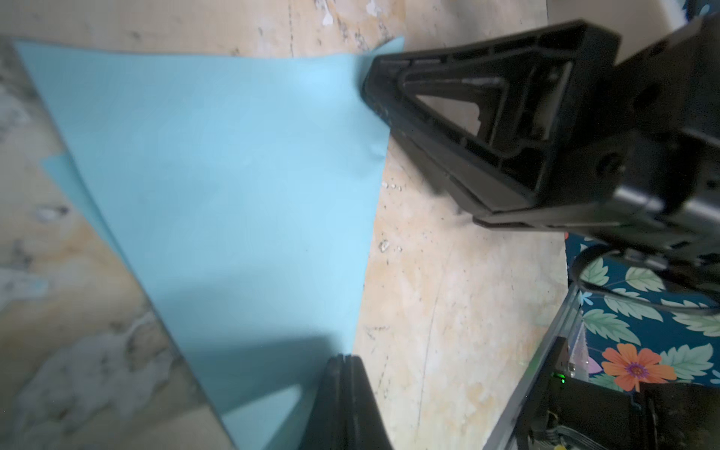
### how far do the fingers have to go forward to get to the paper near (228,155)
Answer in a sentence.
Along the tool axis, the paper near (228,155) sits beyond the tool tip by 1.5 cm.

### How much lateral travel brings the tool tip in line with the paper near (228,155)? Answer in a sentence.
Measured sideways from the fingers, the position of the paper near (228,155) is 3.6 cm left.

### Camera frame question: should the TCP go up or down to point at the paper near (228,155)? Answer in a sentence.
In the wrist camera frame, the gripper points at the paper near (228,155) by going up.

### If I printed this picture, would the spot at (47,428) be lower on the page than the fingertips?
Yes.

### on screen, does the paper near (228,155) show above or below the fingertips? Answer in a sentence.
In the image, the paper near (228,155) is above the fingertips.

